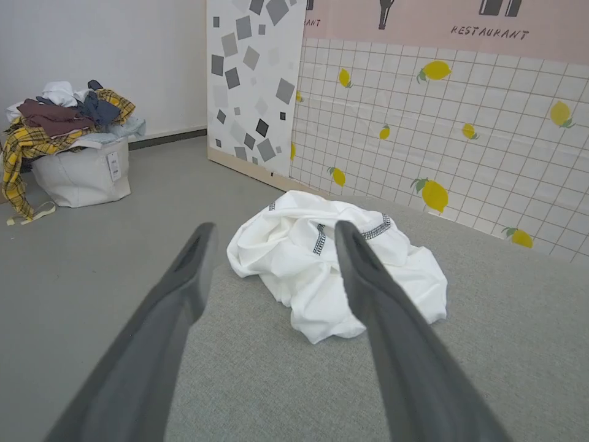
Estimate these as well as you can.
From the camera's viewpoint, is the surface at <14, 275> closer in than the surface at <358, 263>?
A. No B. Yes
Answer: A.
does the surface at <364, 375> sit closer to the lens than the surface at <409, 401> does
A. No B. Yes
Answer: A.
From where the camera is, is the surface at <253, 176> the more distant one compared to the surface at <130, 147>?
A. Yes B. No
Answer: B.
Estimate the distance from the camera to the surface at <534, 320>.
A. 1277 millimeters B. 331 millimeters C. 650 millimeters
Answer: B.
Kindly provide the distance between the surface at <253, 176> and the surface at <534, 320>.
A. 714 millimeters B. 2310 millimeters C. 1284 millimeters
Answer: C.
